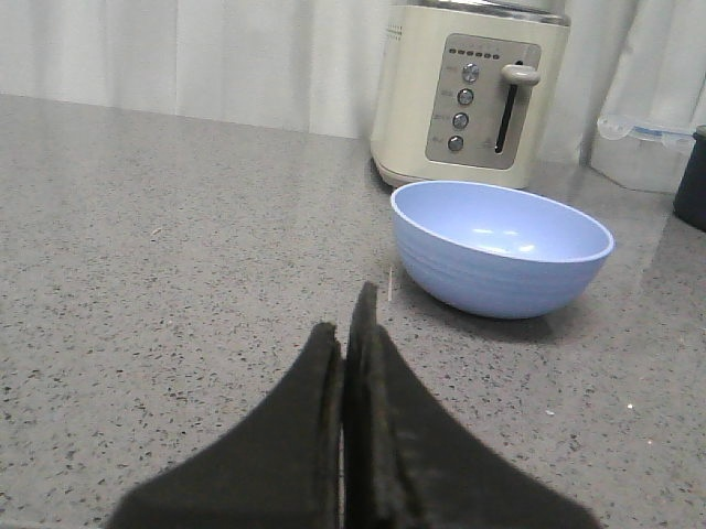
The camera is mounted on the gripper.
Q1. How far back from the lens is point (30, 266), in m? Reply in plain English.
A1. Measured from the camera, point (30, 266) is 0.318 m away.

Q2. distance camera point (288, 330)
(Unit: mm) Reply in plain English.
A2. Seen from the camera, point (288, 330) lies at a depth of 288 mm.

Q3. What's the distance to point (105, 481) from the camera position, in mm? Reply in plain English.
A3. The camera sees point (105, 481) at a depth of 187 mm.

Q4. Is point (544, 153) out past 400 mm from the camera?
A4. Yes.

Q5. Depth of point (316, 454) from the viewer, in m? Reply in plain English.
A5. Point (316, 454) sits 0.068 m from the camera.

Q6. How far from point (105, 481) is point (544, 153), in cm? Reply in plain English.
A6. A straight line from point (544, 153) to point (105, 481) would be 71.4 cm long.

